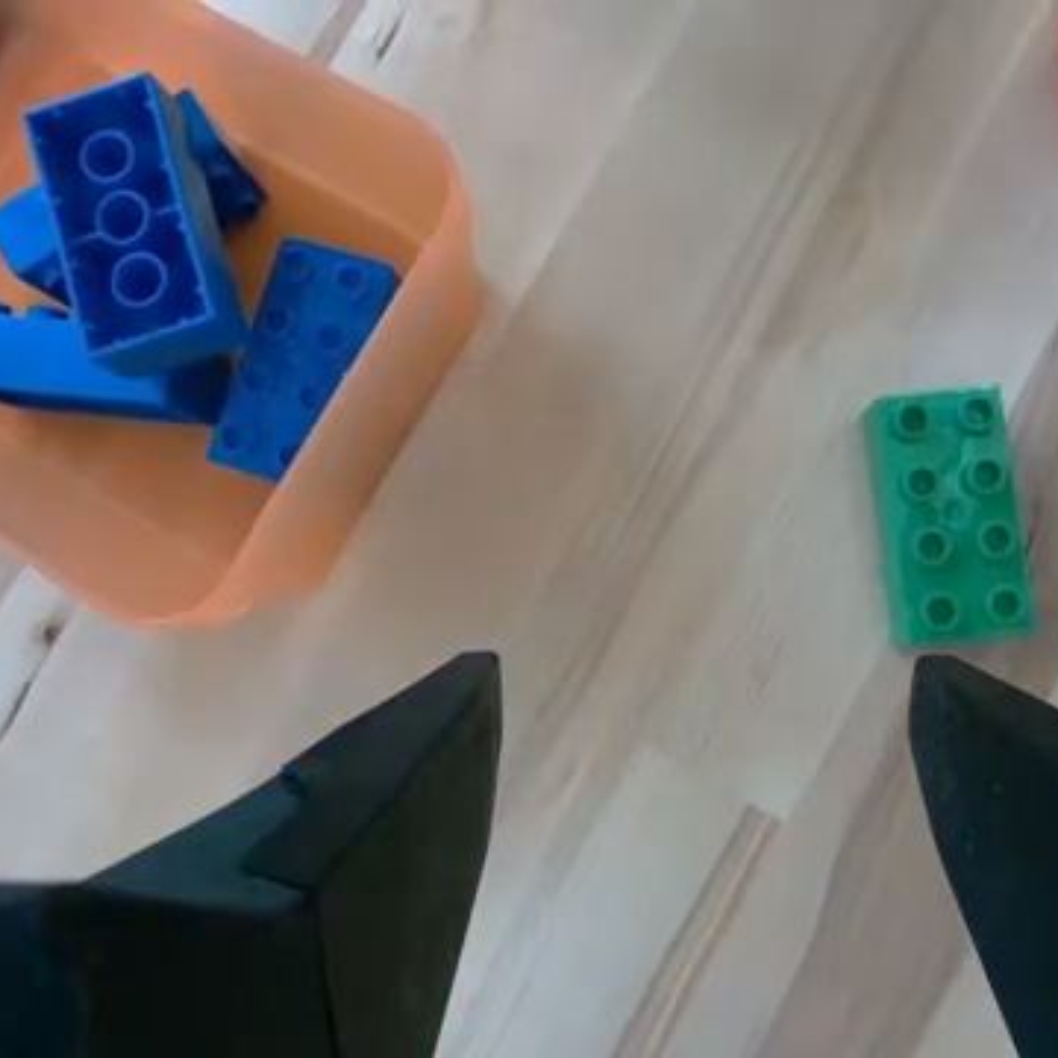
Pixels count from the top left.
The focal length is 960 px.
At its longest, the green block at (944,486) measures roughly 62mm.
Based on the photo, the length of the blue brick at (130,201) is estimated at 68mm.
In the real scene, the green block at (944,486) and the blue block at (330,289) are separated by 166mm, point to point.
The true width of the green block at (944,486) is 34mm.
